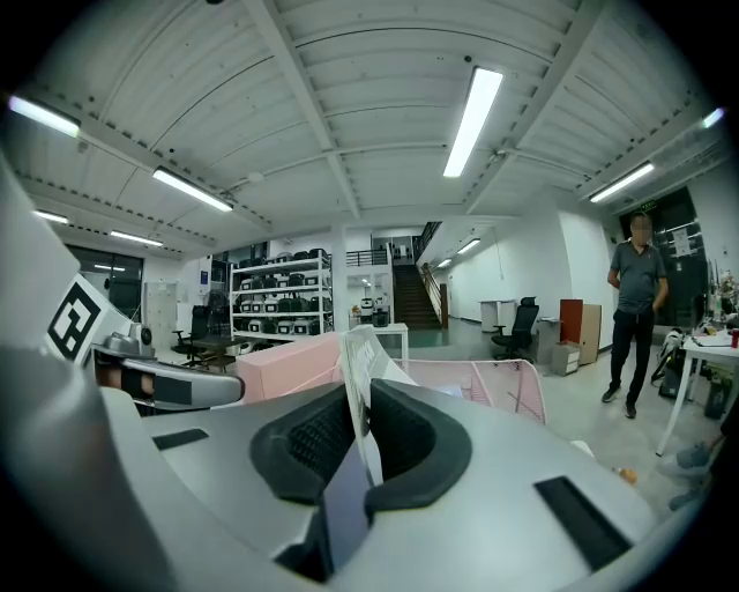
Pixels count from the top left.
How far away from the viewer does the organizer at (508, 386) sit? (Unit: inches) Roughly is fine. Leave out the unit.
9

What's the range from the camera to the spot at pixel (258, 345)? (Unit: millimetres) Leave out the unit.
3096

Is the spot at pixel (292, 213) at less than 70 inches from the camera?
No.

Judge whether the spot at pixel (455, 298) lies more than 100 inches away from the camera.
Yes.

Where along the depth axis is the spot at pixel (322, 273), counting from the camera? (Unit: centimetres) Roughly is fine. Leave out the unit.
269

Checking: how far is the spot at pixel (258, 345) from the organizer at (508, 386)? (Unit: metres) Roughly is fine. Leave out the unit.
3.87

